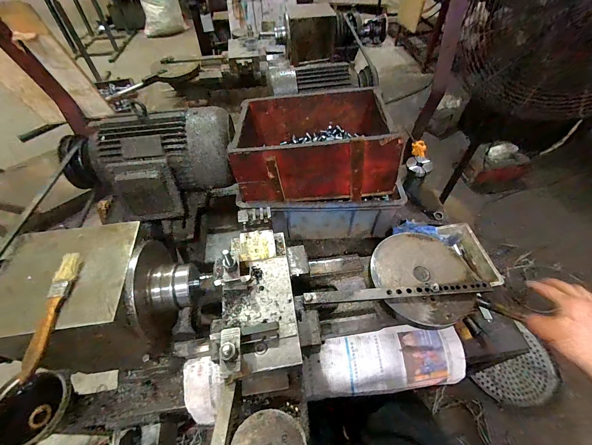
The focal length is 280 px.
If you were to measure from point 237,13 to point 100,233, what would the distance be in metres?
2.582

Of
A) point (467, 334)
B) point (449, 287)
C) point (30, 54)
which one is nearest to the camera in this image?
point (449, 287)

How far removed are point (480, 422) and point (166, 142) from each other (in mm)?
1438

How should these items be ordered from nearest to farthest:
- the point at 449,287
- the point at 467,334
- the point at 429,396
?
1. the point at 449,287
2. the point at 467,334
3. the point at 429,396

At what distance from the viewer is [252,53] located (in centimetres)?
105.7

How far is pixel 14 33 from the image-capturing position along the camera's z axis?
57.4 cm

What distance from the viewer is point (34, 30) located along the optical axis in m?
0.573

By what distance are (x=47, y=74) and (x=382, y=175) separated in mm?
829

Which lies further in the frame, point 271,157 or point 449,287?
point 271,157

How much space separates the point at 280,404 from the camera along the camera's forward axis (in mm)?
399

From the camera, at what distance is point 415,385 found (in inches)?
21.08

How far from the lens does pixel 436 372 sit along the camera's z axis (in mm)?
537

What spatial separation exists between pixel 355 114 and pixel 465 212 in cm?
151.0

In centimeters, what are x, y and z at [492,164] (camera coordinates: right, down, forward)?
(127.2, -37.4, 180.6)

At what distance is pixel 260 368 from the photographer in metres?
0.383

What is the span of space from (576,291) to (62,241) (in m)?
0.741

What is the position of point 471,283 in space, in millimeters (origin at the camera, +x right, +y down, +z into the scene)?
(315, 109, 499)

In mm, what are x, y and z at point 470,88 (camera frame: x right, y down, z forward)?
(1319, -1008, 2103)

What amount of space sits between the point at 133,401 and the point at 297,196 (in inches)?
20.81

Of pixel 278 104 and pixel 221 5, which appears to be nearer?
pixel 278 104

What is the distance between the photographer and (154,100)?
1213 mm

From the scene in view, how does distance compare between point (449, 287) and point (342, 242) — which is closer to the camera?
point (449, 287)

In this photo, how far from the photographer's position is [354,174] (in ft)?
1.931
